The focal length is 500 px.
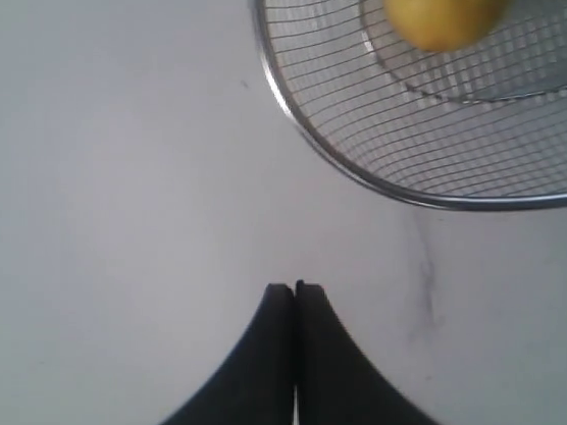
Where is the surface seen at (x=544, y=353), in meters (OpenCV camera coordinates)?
(0.156, 0.084, 0.306)

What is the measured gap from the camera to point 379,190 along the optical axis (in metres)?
0.22

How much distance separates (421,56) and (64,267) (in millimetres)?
239

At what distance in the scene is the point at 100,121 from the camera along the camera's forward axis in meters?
0.28

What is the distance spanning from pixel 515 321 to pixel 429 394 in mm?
68

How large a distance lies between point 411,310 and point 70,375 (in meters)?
0.22

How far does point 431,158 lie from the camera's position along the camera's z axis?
0.28 metres

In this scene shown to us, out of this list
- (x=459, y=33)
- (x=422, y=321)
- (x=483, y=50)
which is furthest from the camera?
(x=422, y=321)

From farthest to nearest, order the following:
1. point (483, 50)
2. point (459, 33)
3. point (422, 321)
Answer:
point (422, 321), point (483, 50), point (459, 33)

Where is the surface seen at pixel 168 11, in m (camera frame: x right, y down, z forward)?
(-0.062, -0.109, 0.269)

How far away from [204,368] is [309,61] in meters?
0.20

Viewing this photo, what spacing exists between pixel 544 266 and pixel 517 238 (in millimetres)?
23

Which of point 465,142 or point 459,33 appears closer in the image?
point 459,33

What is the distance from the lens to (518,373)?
310 millimetres

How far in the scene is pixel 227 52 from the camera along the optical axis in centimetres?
27.4

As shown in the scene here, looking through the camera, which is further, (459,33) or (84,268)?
(84,268)

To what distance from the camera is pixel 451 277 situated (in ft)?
0.98

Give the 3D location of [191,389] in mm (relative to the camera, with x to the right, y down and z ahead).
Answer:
(-59, 112, 328)

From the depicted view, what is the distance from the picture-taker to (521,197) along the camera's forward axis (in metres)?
0.22

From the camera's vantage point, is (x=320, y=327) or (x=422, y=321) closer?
(x=320, y=327)

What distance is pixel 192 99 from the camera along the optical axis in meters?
0.28

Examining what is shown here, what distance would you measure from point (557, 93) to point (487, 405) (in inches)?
7.45

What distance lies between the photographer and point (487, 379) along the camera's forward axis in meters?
0.31
